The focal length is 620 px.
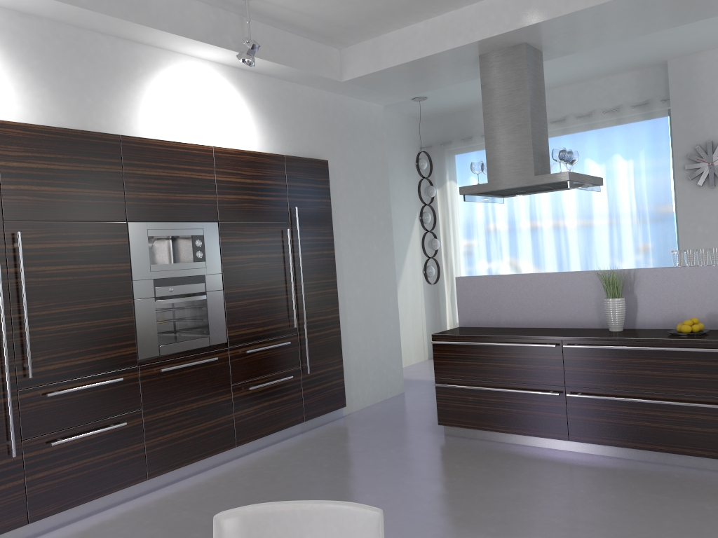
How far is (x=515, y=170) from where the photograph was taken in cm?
522

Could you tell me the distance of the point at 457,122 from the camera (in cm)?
880

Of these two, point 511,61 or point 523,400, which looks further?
point 511,61

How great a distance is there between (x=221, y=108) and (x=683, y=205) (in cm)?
516

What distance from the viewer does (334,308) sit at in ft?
19.6

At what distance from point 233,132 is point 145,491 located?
285cm

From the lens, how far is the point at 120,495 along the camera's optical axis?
420 cm

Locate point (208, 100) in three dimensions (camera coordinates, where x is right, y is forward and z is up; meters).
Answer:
(-1.20, 4.97, 1.35)

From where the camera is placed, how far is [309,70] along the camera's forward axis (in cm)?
549

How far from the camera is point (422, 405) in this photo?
20.5 ft

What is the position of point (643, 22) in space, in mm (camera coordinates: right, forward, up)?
(2216, 4846, 1921)

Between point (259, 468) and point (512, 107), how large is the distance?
3.55 metres

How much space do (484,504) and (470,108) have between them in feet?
20.2

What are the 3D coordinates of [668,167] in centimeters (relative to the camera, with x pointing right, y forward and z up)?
(354, 711, 116)

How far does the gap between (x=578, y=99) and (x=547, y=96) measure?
417 mm

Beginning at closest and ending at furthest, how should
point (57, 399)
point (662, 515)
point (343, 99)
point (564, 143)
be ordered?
point (662, 515), point (57, 399), point (343, 99), point (564, 143)

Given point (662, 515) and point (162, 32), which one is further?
point (162, 32)

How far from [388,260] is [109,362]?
3415 millimetres

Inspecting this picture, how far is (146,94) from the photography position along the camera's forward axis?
4.52 m

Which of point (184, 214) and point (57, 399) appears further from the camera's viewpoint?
point (184, 214)

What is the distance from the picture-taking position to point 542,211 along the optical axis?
318 inches

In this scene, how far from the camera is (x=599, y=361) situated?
435 cm

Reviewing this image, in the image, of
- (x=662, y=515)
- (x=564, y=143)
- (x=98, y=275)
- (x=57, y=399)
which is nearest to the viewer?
(x=662, y=515)
